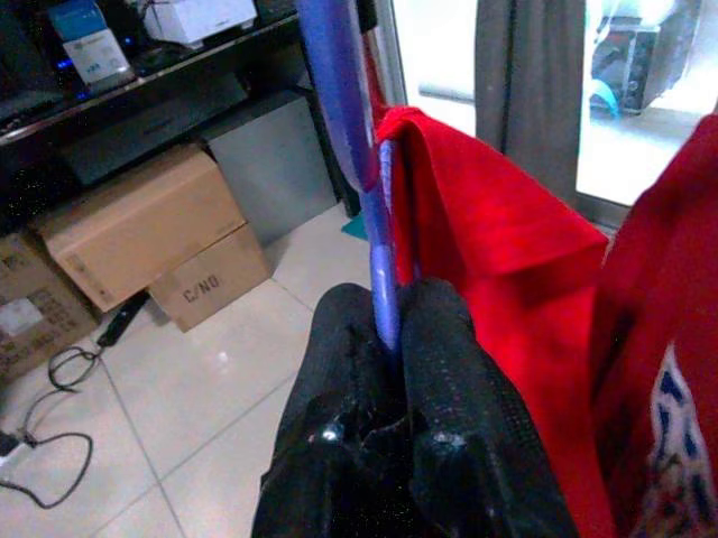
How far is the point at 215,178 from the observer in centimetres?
117.2

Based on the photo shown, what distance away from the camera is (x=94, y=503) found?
38.38 inches

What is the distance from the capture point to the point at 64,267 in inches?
41.35

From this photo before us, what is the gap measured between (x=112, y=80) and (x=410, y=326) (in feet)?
3.894

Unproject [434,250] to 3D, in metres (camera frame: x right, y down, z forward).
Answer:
(0.026, -0.005, 0.164)

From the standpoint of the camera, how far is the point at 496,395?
6.2 cm

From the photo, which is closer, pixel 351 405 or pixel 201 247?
pixel 351 405

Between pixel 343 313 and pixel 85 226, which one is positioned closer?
pixel 343 313

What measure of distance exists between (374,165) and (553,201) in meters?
0.126

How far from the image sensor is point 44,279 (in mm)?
1288

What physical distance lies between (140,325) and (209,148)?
57.7cm

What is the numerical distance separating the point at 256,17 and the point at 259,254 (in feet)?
2.045

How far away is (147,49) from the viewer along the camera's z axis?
109.1 centimetres

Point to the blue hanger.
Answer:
[370,167]

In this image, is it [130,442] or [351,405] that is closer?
[351,405]

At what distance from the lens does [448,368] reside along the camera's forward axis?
0.064m

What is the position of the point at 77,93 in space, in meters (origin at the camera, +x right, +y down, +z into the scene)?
(-0.619, -0.372, 0.977)

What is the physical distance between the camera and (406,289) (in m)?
0.087
